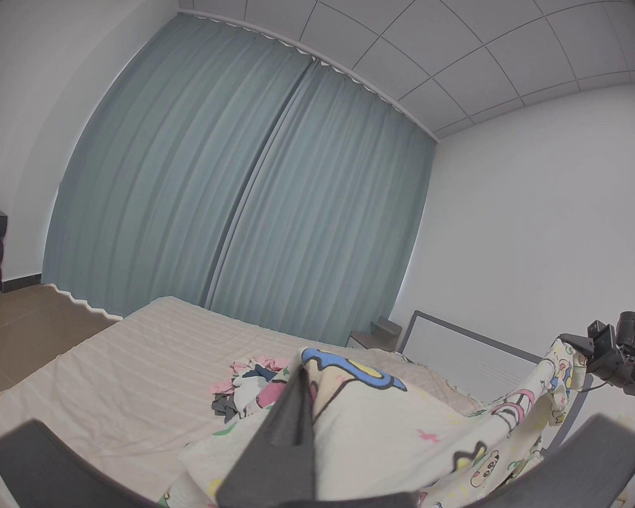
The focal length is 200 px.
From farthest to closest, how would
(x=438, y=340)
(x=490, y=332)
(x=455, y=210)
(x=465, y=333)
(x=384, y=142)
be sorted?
(x=384, y=142) > (x=455, y=210) > (x=438, y=340) > (x=465, y=333) > (x=490, y=332)

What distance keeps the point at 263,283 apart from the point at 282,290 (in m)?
0.163

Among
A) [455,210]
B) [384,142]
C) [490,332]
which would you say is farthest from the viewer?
[384,142]

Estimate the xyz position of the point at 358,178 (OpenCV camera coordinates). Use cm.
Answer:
(37.8, -69.8, 179.4)

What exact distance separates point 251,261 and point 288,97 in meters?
1.458

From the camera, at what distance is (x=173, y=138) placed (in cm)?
123.5

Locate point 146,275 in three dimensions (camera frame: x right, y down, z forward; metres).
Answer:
(-1.293, 0.159, 1.255)

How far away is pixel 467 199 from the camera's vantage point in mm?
1577

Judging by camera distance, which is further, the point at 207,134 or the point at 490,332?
the point at 207,134

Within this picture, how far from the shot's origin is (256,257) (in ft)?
4.988

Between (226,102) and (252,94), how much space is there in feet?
0.763

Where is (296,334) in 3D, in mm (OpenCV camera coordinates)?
(-182, 689, 1670)

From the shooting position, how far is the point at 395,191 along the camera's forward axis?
6.401 feet

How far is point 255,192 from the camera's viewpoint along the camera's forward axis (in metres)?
1.482

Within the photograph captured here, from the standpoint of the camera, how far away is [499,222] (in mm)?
1221

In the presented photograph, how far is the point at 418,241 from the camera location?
2.025 meters

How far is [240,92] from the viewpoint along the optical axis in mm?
1368

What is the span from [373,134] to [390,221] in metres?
0.903

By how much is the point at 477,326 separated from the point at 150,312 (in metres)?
2.036

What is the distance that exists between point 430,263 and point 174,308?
2.078m

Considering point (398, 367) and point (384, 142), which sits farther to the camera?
point (384, 142)

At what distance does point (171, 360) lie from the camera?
623 millimetres

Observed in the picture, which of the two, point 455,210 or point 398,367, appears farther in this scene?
point 455,210
